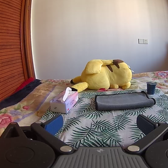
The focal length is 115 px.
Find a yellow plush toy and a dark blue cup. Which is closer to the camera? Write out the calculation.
Yellow plush toy: pixel (105, 76), depth ≈ 79.9 cm
Dark blue cup: pixel (151, 87), depth ≈ 62.5 cm
Compare the depths: 62.5 < 79.9
Answer: dark blue cup
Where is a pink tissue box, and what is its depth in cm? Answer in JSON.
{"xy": [66, 102], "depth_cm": 47.3}
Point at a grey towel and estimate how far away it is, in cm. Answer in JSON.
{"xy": [123, 101], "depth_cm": 55.0}
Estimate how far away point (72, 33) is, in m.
1.596
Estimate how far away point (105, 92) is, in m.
0.716
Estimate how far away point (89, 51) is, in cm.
170.5
